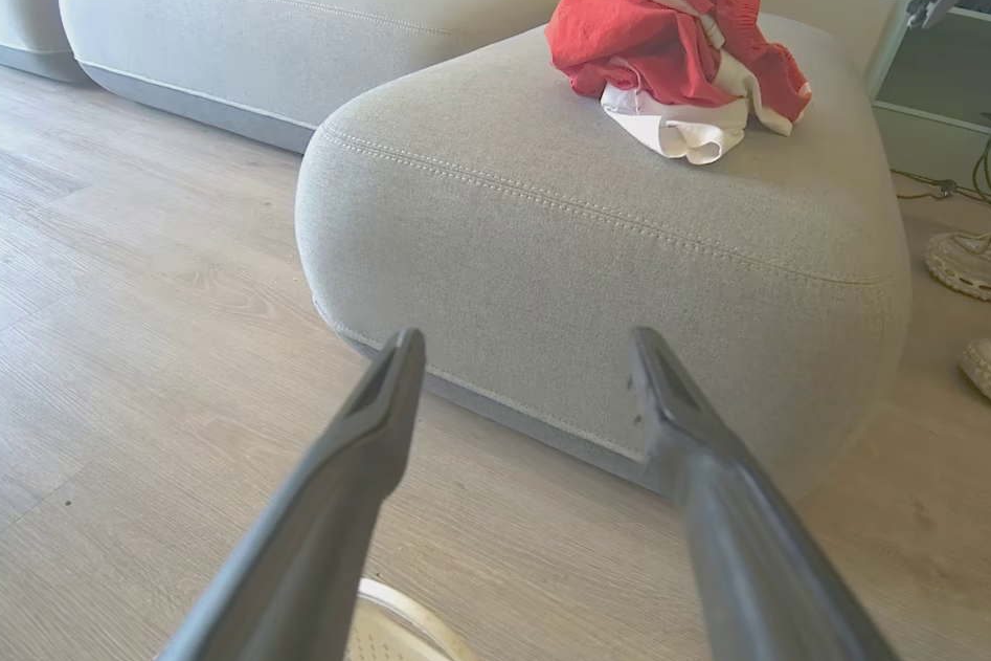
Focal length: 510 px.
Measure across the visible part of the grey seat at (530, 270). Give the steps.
True span ≈ 56.3 cm
Opposite edges: (310, 283), (905, 248)
Apparent span = √((905 − 310)² + (283 − 248)²) = 596 px
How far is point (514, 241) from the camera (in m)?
0.422
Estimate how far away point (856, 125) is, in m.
0.541
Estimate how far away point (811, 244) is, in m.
0.367
